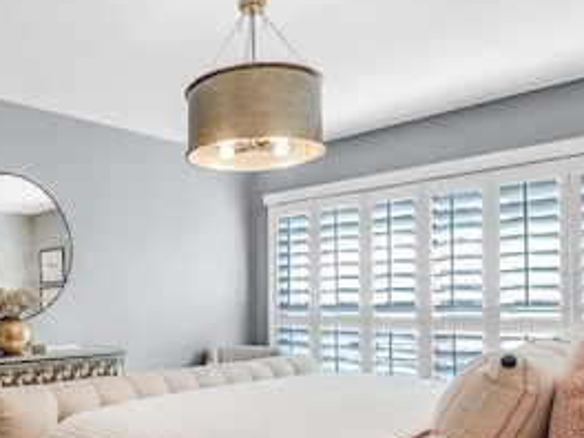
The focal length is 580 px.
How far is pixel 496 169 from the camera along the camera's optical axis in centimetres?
415

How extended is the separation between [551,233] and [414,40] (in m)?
1.49

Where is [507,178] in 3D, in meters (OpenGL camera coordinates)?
(1.23, 0.21, -4.11)

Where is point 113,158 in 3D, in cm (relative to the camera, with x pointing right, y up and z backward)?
(-126, 44, -403)

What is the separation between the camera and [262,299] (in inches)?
200

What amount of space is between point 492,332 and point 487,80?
1509mm

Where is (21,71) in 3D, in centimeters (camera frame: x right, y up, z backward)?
(-145, 81, -299)

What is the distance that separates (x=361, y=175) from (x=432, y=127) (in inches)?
21.9

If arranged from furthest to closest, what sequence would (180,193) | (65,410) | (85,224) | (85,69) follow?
(180,193) > (85,224) > (85,69) > (65,410)

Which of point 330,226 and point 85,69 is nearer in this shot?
point 85,69

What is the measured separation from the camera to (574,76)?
400 cm

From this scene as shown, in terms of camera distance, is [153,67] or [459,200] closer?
[153,67]

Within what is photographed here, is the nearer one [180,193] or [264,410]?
[264,410]

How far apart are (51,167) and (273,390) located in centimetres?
216

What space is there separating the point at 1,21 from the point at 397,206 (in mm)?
2907

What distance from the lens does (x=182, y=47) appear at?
9.83ft

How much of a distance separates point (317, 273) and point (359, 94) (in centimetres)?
144

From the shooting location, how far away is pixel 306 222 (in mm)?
4877

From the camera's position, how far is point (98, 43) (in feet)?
9.26

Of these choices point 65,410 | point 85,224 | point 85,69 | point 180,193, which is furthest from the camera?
point 180,193

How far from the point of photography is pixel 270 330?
494cm

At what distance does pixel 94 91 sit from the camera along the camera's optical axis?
11.2 ft

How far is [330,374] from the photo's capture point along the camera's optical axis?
296 centimetres
